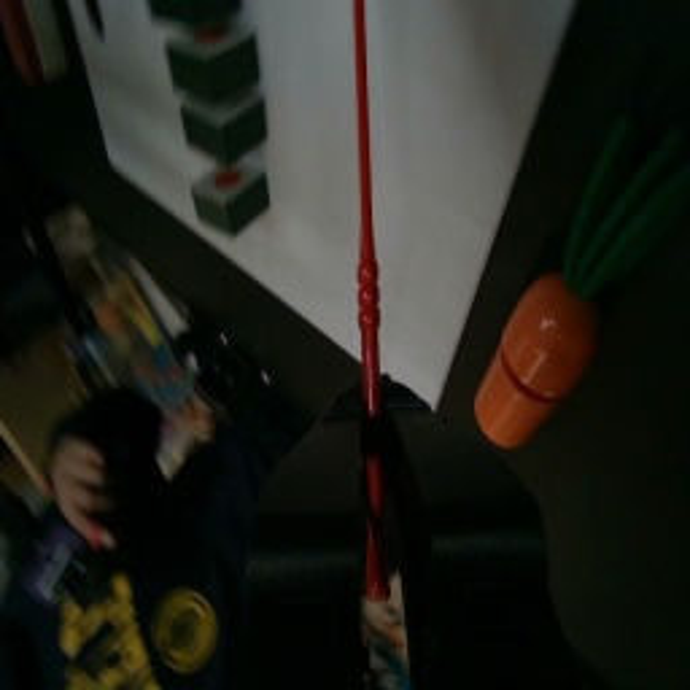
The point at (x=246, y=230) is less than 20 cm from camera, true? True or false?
false

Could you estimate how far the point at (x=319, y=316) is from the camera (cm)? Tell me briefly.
Its depth is about 32 cm.

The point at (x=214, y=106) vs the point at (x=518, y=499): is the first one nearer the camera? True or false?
false

